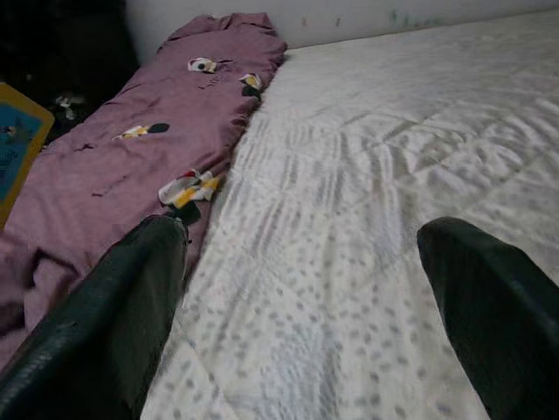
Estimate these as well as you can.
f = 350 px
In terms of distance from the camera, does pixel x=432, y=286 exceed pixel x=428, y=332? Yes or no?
No

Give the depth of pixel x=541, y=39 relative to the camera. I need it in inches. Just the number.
34.1

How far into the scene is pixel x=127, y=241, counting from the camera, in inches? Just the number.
3.1

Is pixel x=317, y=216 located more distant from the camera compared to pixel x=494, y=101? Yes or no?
No

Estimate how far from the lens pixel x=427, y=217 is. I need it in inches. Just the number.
15.2

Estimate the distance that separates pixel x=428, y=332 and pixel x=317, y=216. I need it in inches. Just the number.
7.3

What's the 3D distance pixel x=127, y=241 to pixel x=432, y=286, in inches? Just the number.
3.2

